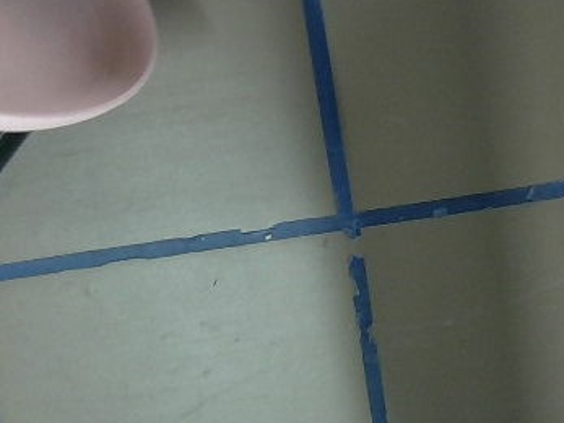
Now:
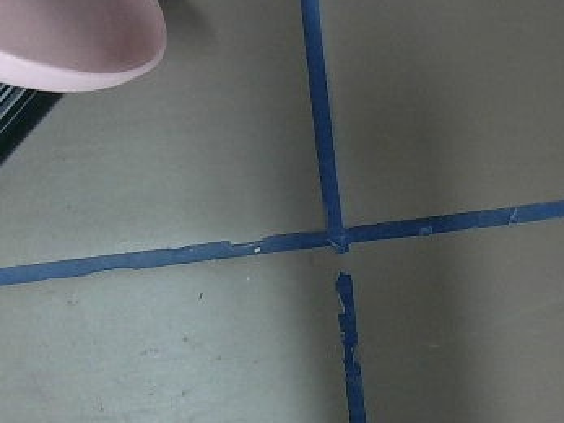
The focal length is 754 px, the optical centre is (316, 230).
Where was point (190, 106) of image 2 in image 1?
[193, 96]
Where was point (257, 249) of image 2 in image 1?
[269, 236]
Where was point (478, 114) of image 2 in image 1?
[493, 92]
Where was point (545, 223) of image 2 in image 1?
[563, 201]
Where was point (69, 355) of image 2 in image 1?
[91, 341]
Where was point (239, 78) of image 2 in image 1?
[241, 65]
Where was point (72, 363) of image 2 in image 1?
[95, 348]
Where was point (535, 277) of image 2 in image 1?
[552, 254]
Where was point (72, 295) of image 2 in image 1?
[89, 285]
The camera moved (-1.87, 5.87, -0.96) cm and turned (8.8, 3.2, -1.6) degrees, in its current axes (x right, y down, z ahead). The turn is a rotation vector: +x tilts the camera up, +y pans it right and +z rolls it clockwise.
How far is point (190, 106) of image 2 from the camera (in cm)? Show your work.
In image 1: (193, 96)
Lens distortion: small
Corrected for the turn = (193, 96) rotated by (-8.8, -3.2, 1.6) degrees = (154, 208)
Parallax in y = 208 - 106 = 102 px
Pixels from centre = 208 - 230 = -22 px
Depth = (focal length × move down - pixels from centre × move ahead) / parallax = (754 × 5.87 - (-22) × (-0.96)) / 102 = (4425.98 - 21.12) / 102 = 4404.86 / 102 = 43.2 cm
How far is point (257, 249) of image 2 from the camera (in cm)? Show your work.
In image 1: (269, 236)
Lens distortion: small
Corrected for the turn = (269, 236) rotated by (-8.8, -3.2, 1.6) degrees = (224, 351)
Parallax in y = 351 - 249 = 102 px
Pixels from centre = 351 - 230 = 121 px
Depth = (focal length × move down - pixels from centre × move ahead) / parallax = (754 × 5.87 - 121 × (-0.96)) / 102 = (4425.98 - (-116.16)) / 102 = 4542.14 / 102 = 44.5 cm
